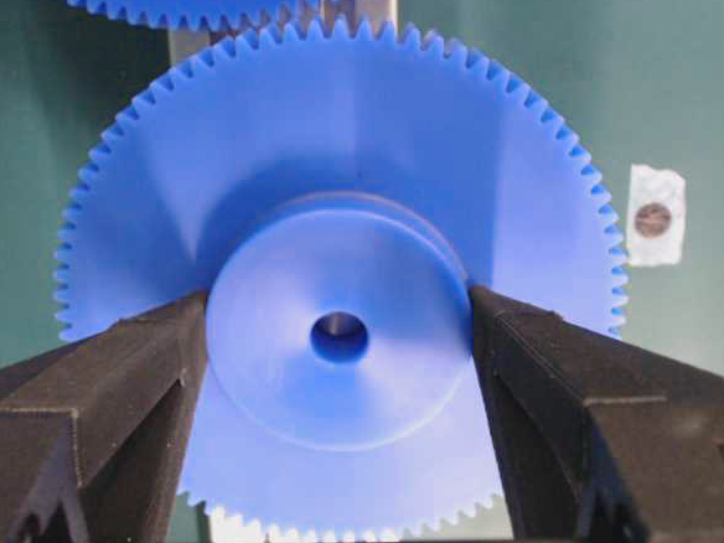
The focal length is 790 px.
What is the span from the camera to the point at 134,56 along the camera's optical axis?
0.772 ft

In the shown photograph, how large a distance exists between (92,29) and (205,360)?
0.12 m

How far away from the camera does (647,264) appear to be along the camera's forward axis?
25.1cm

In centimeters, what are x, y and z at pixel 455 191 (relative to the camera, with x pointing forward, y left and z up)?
(16.2, -1.9, 1.6)

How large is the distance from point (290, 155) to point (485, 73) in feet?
0.14

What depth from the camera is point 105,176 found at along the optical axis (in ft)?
0.53

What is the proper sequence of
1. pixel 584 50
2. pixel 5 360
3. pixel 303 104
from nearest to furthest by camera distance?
1. pixel 303 104
2. pixel 584 50
3. pixel 5 360

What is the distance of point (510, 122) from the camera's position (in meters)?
0.16

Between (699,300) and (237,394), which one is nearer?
(237,394)

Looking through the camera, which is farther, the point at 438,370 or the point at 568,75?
the point at 568,75

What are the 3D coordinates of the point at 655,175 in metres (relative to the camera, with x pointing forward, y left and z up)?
(0.243, -0.090, 0.030)

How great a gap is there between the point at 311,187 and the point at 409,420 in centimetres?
5.3

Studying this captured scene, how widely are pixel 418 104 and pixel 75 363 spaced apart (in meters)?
0.08

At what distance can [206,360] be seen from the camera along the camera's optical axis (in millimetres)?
164

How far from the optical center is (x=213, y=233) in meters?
0.17

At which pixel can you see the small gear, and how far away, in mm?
(339, 143), 159 mm

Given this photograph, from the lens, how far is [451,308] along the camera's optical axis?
157mm

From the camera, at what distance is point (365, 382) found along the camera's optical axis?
16.3 centimetres
